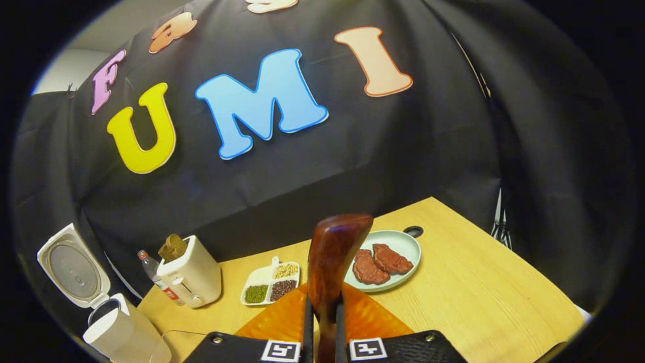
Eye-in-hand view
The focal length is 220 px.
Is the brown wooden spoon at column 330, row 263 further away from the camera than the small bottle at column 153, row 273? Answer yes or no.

no

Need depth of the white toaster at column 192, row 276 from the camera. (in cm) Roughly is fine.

roughly 42 centimeters

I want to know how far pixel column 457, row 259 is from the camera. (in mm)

roughly 338 millimeters

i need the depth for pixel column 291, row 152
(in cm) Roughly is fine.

roughly 63 centimeters

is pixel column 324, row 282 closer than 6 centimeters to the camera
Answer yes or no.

no

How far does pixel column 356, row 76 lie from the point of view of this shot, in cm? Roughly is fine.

roughly 59 centimeters

